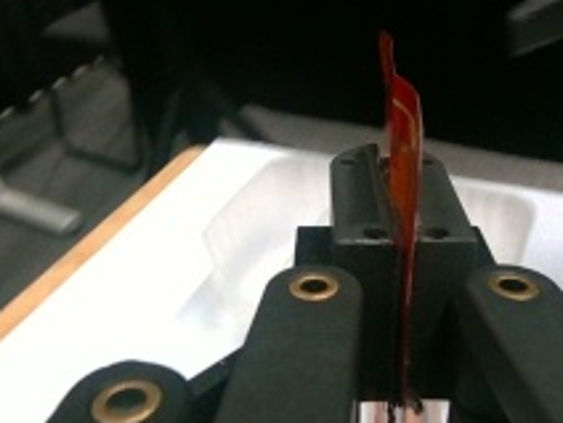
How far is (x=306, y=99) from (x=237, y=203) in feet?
3.957

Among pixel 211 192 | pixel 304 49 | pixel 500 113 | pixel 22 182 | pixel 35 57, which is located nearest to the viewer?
pixel 211 192

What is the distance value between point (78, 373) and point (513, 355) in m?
0.487

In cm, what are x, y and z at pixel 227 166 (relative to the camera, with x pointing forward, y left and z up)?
(70.3, 6.4, 5.5)

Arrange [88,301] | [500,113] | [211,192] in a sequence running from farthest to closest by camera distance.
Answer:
[500,113] → [211,192] → [88,301]

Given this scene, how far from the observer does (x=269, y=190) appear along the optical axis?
52.4cm

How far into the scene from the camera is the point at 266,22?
1.536 m

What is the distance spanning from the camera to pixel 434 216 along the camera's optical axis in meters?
0.084

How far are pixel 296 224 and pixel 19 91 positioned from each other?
2279 mm

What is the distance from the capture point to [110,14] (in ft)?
4.916

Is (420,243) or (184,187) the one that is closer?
(420,243)

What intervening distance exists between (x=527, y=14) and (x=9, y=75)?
8.246 ft

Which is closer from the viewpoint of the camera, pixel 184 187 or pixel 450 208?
pixel 450 208

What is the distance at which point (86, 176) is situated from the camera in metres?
2.004

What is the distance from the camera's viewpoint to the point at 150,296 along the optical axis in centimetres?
55.1

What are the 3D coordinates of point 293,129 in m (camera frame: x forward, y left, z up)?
(1.932, -0.044, 0.279)

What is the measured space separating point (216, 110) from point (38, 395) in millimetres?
1238

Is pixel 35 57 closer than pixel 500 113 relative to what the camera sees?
No

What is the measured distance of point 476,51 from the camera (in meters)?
1.305

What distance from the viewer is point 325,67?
154.9cm

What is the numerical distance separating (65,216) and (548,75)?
137.4cm

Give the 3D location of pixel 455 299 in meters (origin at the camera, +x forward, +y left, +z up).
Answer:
(0.079, -0.024, -0.012)

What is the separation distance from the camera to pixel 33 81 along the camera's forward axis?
250.4 centimetres
